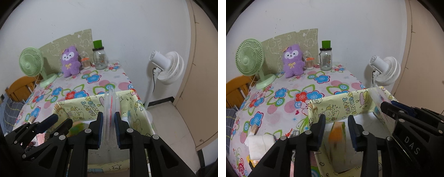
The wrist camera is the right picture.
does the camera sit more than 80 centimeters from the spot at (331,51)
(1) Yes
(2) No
(2)
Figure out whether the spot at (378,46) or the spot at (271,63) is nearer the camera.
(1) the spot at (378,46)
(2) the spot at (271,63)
(2)
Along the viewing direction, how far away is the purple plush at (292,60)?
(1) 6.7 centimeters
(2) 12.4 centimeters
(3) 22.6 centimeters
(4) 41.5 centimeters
(4)
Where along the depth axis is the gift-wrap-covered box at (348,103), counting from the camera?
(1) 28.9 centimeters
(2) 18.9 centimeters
(2)
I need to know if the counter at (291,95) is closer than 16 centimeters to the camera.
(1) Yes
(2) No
(2)
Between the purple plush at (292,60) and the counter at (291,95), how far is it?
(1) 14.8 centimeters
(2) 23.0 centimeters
(2)
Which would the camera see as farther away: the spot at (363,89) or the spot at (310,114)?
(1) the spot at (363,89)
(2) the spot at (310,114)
(1)
